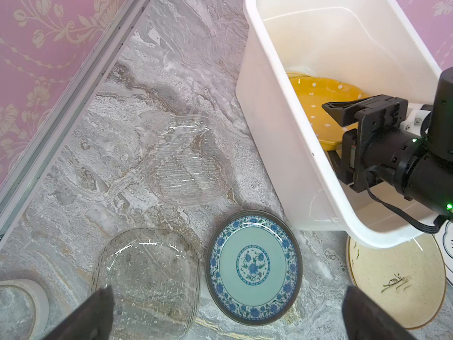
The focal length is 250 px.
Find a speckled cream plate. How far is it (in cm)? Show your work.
Pixel: (400, 274)
Edge pixels: (356, 285), (445, 280)
Span in pixels = √((445 − 356)² + (285 − 280)²) = 89 px
True span ≈ 14.8 cm
Depth = focal length × true span ÷ span in pixels = 250 × 14.8 ÷ 89 = 41.6 cm
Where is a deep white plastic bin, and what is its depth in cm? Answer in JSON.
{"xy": [331, 27], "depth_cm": 42.4}
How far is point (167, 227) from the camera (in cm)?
37.9
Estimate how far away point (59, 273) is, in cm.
33.4
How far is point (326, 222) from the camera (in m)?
0.313
